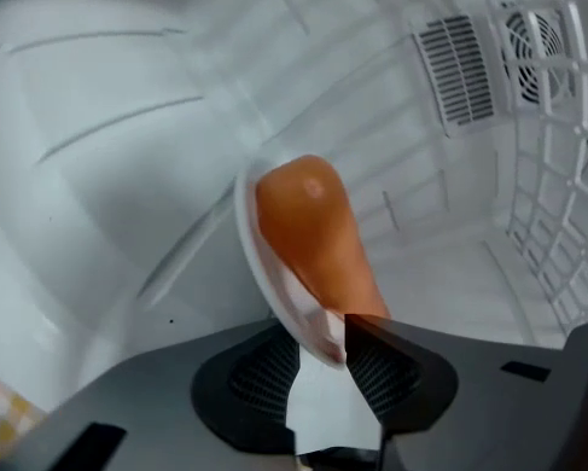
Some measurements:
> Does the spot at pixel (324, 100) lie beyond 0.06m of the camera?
Yes.
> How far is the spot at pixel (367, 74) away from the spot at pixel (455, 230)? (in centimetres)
Around 17.1cm, point to point.
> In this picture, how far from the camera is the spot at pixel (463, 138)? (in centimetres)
It's 9.7cm away.
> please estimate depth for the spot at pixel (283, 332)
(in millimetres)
That's 88mm.
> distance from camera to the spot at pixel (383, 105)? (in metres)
Roughly 0.104m from the viewpoint.
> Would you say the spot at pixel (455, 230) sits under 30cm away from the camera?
Yes.
